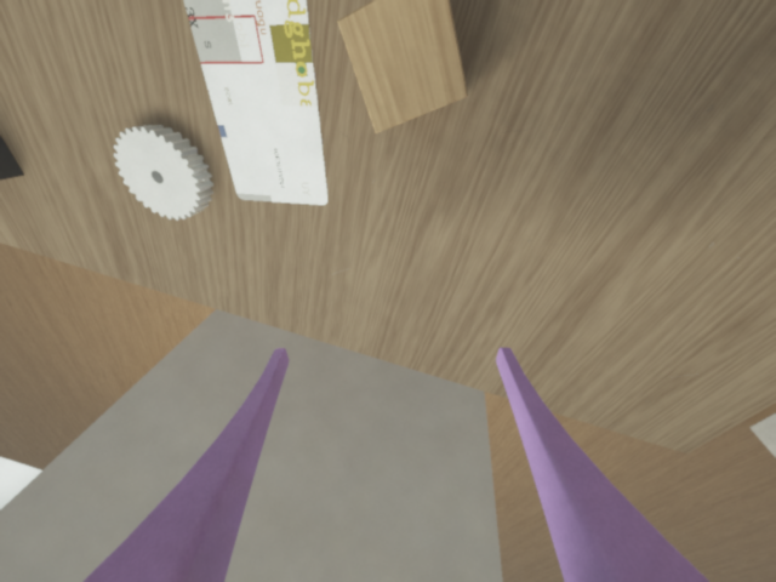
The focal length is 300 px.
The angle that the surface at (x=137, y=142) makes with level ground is 0°.
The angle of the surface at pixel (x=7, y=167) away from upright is 0°.
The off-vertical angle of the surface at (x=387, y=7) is 90°.
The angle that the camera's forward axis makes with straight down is 36°.
